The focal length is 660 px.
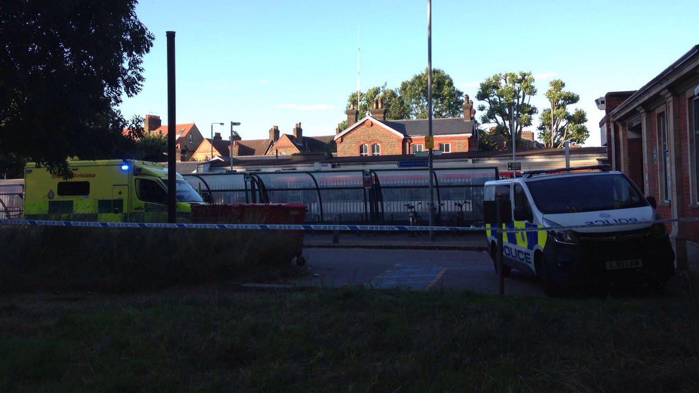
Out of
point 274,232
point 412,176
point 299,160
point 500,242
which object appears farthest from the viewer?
point 299,160

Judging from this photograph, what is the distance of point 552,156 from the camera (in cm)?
4028

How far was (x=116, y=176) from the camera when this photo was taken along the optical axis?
68.3ft

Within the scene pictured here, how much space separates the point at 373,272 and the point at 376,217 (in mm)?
13515

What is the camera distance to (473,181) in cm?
2661

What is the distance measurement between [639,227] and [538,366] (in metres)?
4.87

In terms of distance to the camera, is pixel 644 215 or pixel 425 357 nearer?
pixel 425 357

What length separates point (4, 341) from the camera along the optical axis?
6184 millimetres

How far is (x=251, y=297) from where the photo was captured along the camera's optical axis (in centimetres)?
857

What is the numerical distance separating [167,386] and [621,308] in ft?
15.4

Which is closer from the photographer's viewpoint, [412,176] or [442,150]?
[412,176]

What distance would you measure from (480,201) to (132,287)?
16.8m

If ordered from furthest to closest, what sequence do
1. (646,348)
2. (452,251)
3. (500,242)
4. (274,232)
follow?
1. (452,251)
2. (274,232)
3. (500,242)
4. (646,348)

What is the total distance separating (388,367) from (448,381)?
0.56m

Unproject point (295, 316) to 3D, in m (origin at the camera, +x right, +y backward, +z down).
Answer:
(-0.58, -7.00, 1.27)

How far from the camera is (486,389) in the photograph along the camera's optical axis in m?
4.53

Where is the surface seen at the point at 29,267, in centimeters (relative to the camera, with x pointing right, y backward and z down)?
(-534, -1098, 119)

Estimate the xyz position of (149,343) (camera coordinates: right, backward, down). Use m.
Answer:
(-1.84, -6.08, 1.36)

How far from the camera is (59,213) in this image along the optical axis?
602 inches

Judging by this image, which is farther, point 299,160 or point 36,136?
point 299,160

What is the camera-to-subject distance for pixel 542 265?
955cm

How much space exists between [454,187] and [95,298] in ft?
60.4

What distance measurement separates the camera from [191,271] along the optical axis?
35.7 feet
